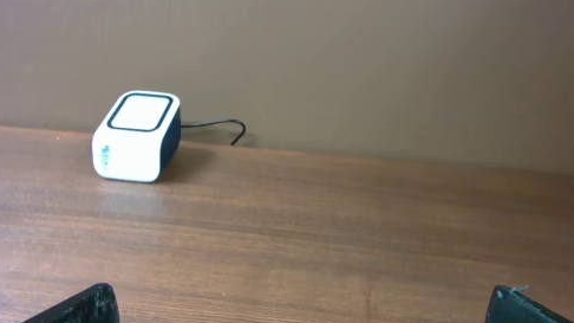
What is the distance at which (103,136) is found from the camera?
1.631 feet

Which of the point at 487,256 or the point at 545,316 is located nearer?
the point at 545,316

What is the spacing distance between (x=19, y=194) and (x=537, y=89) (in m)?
0.738

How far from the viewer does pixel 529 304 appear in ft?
0.253

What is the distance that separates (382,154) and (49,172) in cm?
49.6

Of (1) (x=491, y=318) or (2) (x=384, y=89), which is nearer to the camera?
(1) (x=491, y=318)

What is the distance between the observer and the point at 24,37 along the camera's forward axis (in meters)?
0.607

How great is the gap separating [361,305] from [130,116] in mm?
385

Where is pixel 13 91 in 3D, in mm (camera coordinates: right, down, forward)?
(-450, -115, 646)

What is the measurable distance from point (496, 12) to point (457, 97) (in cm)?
13.2

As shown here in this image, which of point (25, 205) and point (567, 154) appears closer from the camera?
point (25, 205)

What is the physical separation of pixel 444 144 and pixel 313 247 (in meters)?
0.344

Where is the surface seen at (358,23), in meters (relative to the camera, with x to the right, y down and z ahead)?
(0.106, -0.205, 0.562)

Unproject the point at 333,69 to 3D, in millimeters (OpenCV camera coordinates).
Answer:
(73, -143, 593)

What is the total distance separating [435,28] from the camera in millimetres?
557

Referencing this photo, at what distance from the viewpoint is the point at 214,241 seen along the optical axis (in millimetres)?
409

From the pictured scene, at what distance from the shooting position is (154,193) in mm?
489

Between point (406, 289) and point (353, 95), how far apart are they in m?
0.335

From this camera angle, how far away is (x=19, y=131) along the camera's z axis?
0.632 meters

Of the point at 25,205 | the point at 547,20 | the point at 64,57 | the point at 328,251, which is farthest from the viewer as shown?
the point at 64,57

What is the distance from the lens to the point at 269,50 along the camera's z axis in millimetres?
588

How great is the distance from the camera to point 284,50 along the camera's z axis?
23.09 inches

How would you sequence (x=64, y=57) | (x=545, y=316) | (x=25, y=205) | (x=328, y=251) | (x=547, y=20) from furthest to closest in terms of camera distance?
1. (x=64, y=57)
2. (x=547, y=20)
3. (x=25, y=205)
4. (x=328, y=251)
5. (x=545, y=316)
